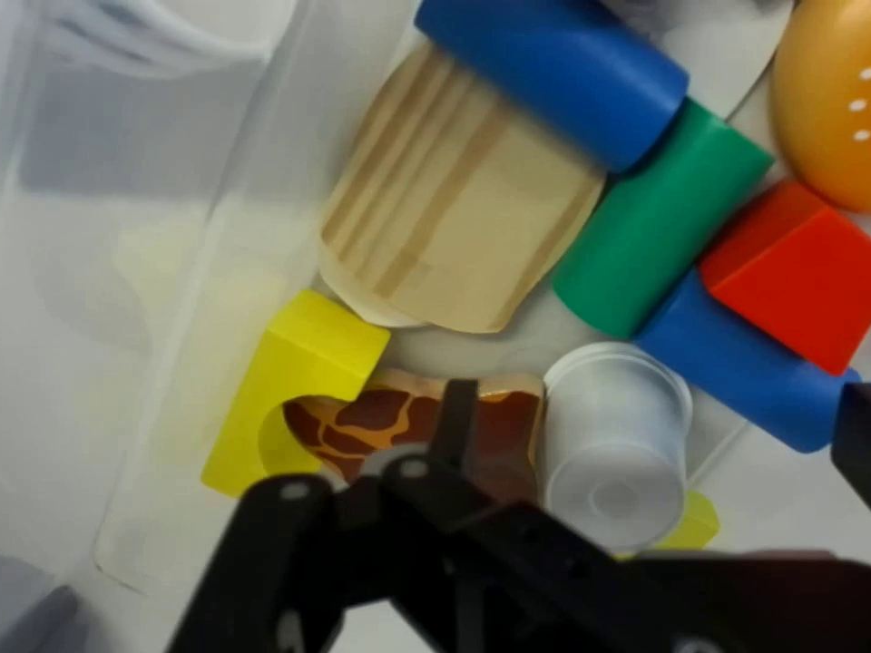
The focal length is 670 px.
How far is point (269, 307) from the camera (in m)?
0.208
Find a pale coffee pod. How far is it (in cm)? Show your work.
Location: (615, 453)
Edges: (540, 443), (686, 452)
Span in the image = sqrt((686 - 540)**2 + (452 - 443)**2) = 146 px
Real span ~ 3.9 cm
Distance = focal length * real span / span in the image = 670 * 3.9 / 146 = 17.9 cm
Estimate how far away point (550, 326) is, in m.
0.206
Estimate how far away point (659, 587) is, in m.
0.079
